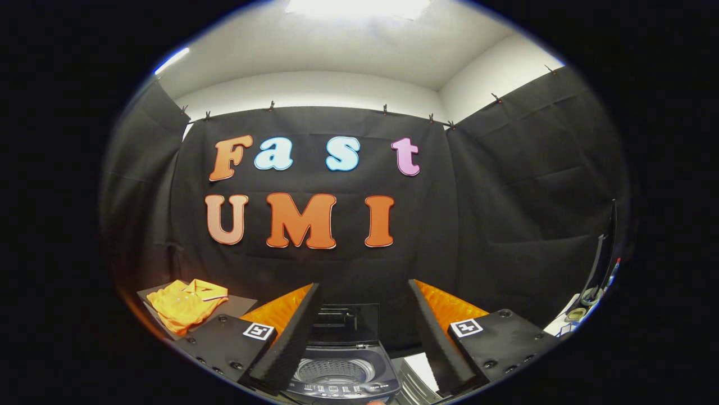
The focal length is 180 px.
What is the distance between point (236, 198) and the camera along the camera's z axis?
826mm

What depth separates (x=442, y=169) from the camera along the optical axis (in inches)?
46.09

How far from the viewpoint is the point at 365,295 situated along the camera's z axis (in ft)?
3.027

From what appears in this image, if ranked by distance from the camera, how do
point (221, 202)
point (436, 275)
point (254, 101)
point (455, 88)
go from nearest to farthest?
point (221, 202), point (436, 275), point (254, 101), point (455, 88)

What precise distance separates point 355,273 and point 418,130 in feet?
3.900

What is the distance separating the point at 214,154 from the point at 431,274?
1.653m

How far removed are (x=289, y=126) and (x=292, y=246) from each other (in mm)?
839

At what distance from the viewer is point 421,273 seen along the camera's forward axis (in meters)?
1.013

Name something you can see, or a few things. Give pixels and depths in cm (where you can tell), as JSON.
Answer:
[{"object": "washing machine", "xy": [342, 370]}, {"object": "table", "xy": [239, 306], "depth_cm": 39.7}, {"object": "orange clothes", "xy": [184, 304]}]

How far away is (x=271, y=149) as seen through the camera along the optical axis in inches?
36.81

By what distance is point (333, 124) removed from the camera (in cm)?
105.9

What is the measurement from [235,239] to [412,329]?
1.323 metres

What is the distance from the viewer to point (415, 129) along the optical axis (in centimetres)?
119.4

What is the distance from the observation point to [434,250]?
1.050 meters

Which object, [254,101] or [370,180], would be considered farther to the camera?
[254,101]

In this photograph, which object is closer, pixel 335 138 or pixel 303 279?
pixel 303 279

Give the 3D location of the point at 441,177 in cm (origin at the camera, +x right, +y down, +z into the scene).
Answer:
(52.6, -22.1, 115.4)

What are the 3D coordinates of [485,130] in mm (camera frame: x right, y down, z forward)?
(858, -615, 963)
